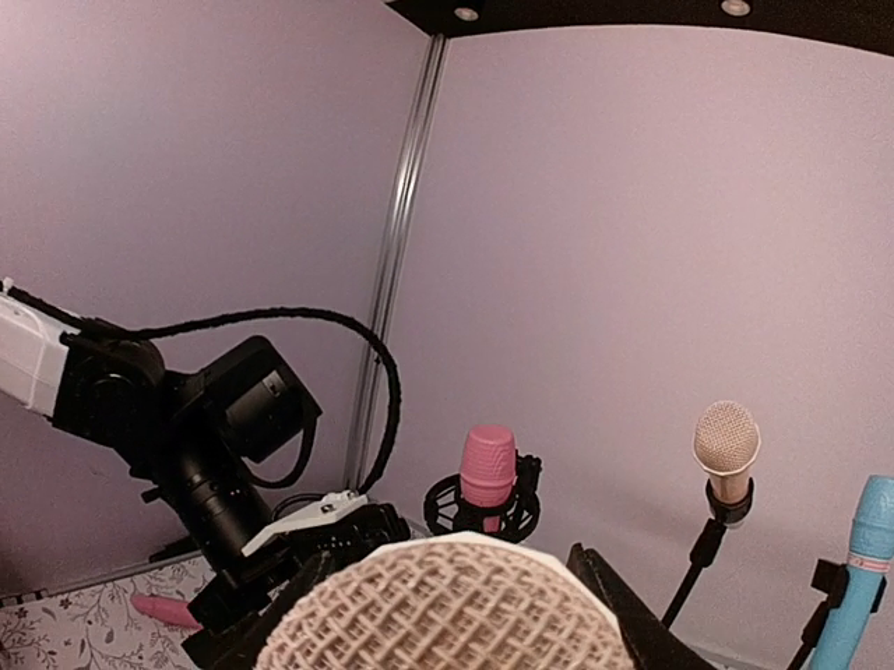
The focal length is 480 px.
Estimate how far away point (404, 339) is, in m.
0.886
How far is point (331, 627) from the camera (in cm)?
6.1
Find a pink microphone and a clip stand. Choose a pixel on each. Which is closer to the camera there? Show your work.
Pink microphone: at (489, 454), depth ≈ 35.0 cm
Clip stand: at (830, 579), depth ≈ 26.3 cm
Comparison: 26.3 < 35.0
Closer: clip stand
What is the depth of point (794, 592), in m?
0.499
